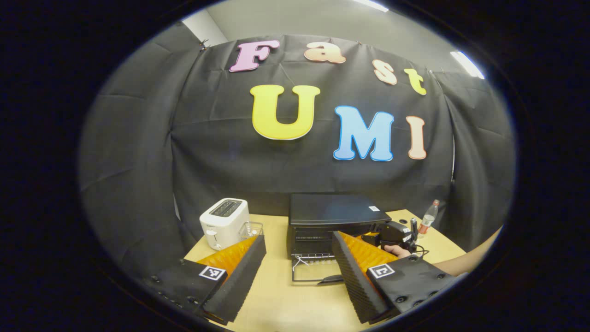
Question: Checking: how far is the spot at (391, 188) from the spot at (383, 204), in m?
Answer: About 0.122 metres, straight-line.

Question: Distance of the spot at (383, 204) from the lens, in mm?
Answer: Estimated at 777 millimetres.

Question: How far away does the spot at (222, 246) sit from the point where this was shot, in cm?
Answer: Depth: 41.1 centimetres.

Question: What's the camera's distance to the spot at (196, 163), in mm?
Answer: I'd estimate 687 millimetres.

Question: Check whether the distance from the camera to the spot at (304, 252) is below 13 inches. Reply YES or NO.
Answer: NO

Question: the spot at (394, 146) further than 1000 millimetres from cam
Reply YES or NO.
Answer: NO

